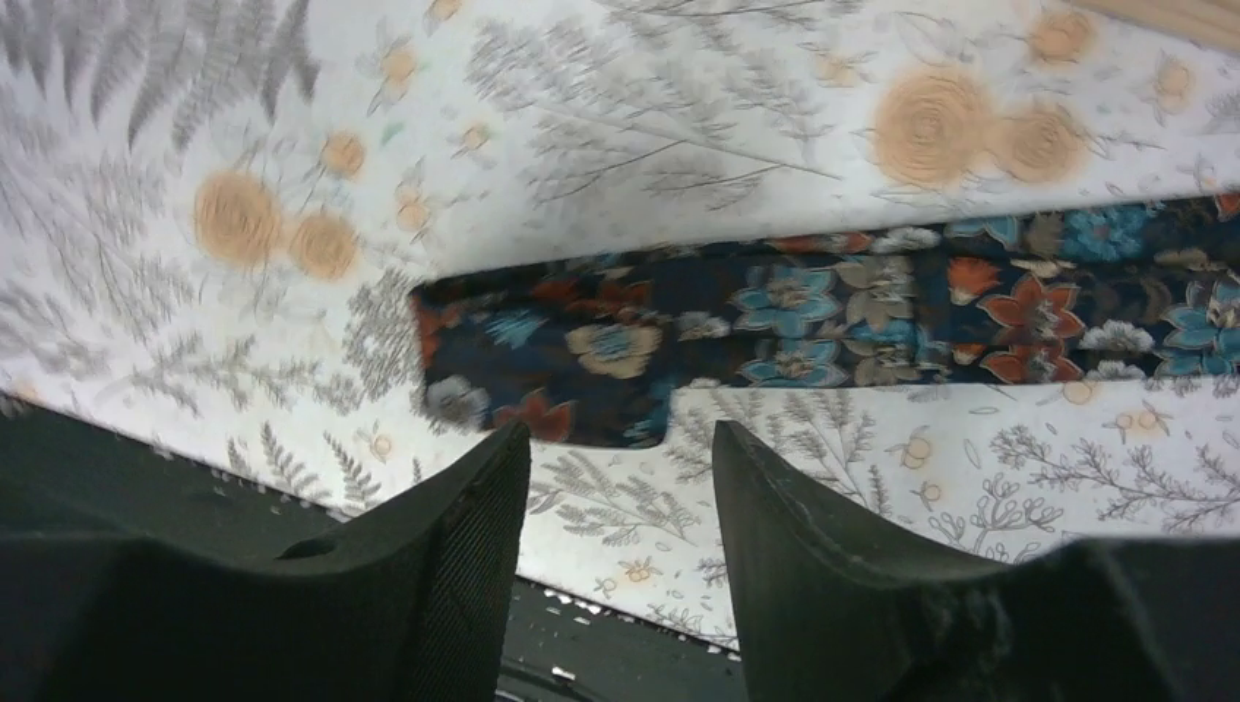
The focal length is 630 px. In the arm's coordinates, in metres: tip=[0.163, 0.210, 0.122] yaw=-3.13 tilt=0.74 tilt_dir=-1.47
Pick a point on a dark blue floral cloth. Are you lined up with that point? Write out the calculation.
Dark blue floral cloth: at (1082, 293)
Where the gripper would land if lowered vertically: (639, 390)
Error right in the image ≈ 0.165 m
Error up in the image ≈ 0.029 m
Image right, in the arm's axes = (cos(yaw), sin(yaw)) = (cos(-3.13), sin(-3.13)) = (-1.000, -0.012)
Image up, in the arm's axes = (-sin(yaw), cos(yaw)) = (0.012, -1.000)
Move = error right × image right + error up × image up = 0.165 × (-1.000, -0.012) + 0.029 × (0.012, -1.000) = (-0.165, -0.031) m
Goal = tip + move = (0.163, 0.210) + (-0.165, -0.031) = (-0.002, 0.179) m
Distance to move = √((-0.165)² + (-0.031)²) = 0.168 m
Lined up (within 0.02 m)? 0.168 ≥ 0.02, so no
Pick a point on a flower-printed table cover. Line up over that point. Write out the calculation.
Flower-printed table cover: at (281, 157)
Where the gripper would land if lowered vertically: (639, 390)
Error right in the image ≈ -0.156 m
Error up in the image ≈ 0.088 m
Image right, in the arm's axes = (cos(yaw), sin(yaw)) = (cos(-3.13), sin(-3.13)) = (-1.000, -0.012)
Image up, in the arm's axes = (-sin(yaw), cos(yaw)) = (0.012, -1.000)
Move = error right × image right + error up × image up = -0.156 × (-1.000, -0.012) + 0.088 × (0.012, -1.000) = (0.157, -0.086) m
Goal = tip + move = (0.163, 0.210) + (0.157, -0.086) = (0.320, 0.124) m
Distance to move = √(0.157² + (-0.086)²) = 0.179 m
Already lined up (within 0.02 m)? 0.179 ≥ 0.02, so no
